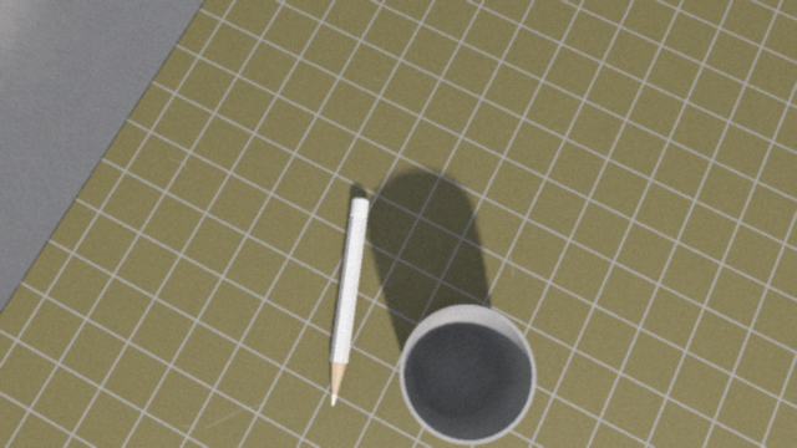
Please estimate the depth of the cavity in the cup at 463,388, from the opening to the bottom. 0.053 m
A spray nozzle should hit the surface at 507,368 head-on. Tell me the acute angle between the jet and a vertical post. 84°
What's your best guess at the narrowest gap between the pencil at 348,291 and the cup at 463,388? 0.027 m
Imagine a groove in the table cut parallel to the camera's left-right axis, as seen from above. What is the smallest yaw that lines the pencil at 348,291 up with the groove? 83°
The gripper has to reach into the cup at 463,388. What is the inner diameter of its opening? 0.047 m
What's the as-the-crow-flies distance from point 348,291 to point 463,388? 0.067 m
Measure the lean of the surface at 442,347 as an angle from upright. 90°
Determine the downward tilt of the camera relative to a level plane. 77°
